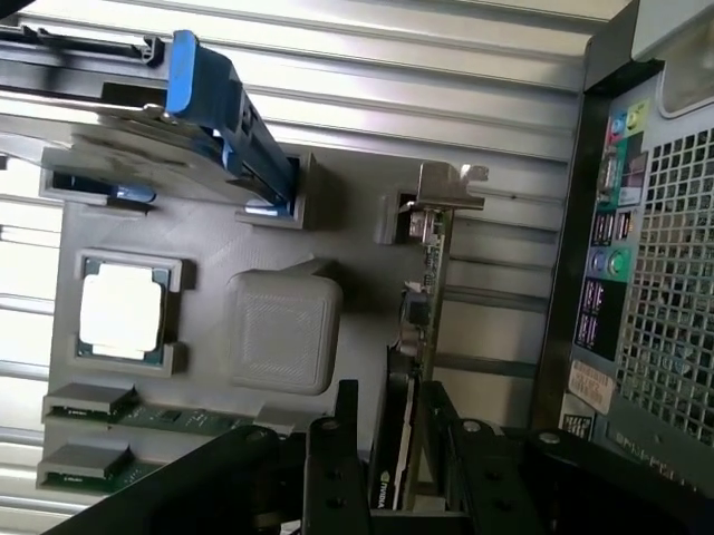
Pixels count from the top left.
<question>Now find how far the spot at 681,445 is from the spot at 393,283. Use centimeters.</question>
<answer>14.4 centimeters</answer>
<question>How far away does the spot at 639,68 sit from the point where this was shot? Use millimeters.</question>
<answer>197 millimeters</answer>
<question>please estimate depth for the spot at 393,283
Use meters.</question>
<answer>0.248 meters</answer>
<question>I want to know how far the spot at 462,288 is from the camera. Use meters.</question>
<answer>0.255 meters</answer>
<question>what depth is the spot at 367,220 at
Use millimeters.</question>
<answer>246 millimeters</answer>
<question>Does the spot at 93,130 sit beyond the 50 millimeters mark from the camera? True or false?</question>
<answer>true</answer>
